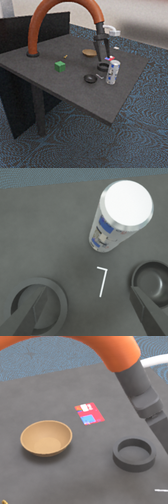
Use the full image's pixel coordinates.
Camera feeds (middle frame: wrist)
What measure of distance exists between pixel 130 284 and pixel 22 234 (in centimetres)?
22.1

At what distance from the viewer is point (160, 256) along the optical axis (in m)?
0.25

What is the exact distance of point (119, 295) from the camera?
238mm

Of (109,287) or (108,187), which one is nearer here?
(108,187)

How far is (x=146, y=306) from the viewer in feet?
0.33

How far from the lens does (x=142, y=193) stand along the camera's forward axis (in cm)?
12.4

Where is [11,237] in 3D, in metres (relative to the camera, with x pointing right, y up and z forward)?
(-0.133, 0.027, 0.247)

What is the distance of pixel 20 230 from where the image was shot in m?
0.25

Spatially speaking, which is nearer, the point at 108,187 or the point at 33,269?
the point at 108,187

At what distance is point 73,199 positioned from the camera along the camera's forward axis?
10.41 inches

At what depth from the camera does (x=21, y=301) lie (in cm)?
23.0

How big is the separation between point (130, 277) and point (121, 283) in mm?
20

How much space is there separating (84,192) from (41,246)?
14.0cm

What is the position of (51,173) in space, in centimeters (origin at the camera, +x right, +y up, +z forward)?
(-32.0, 78.2, 131.2)

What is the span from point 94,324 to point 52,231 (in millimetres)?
185

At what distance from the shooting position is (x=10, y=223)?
251 millimetres
